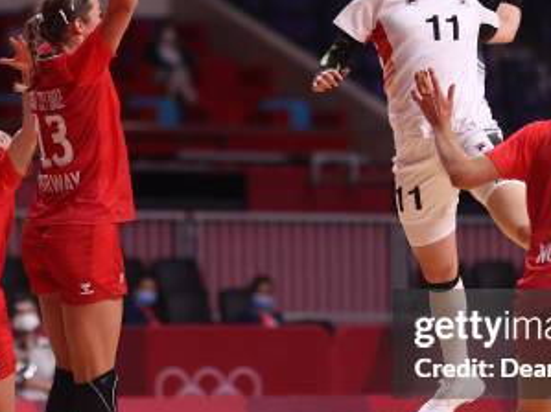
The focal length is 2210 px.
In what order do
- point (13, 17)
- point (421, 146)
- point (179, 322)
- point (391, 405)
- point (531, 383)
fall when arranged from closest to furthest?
1. point (531, 383)
2. point (421, 146)
3. point (391, 405)
4. point (179, 322)
5. point (13, 17)

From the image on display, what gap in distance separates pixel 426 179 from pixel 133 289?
895 centimetres

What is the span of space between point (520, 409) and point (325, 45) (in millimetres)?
18143

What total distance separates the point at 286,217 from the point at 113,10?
11781 mm

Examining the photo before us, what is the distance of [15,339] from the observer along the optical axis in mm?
17541

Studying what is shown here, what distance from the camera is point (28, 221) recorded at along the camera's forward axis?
10.5 meters

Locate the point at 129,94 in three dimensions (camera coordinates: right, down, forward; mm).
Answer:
(-1610, -1233, 24503)

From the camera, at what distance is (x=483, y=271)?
21.0m

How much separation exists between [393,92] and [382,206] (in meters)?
11.9

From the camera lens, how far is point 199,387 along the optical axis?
1808 centimetres

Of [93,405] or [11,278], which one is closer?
[93,405]

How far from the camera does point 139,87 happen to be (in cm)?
2474

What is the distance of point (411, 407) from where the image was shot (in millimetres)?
16845

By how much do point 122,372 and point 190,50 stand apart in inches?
364

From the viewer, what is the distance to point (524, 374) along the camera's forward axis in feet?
30.8

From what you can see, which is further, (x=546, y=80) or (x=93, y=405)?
(x=546, y=80)

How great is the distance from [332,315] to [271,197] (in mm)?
1661

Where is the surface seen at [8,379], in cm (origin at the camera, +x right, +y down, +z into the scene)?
(-137, 89, 1137)

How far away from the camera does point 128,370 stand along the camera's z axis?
58.6 feet

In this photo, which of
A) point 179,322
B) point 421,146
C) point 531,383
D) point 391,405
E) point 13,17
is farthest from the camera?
point 13,17

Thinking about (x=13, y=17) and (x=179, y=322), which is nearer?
(x=179, y=322)

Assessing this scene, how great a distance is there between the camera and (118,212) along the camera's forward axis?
10.4 metres

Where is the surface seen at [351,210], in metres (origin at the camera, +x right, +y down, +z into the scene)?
(0.79, 0.05, 23.15)
